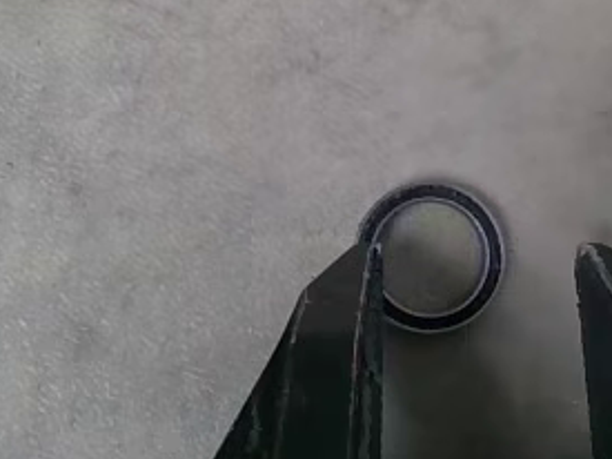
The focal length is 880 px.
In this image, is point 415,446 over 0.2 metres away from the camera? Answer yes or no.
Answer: no
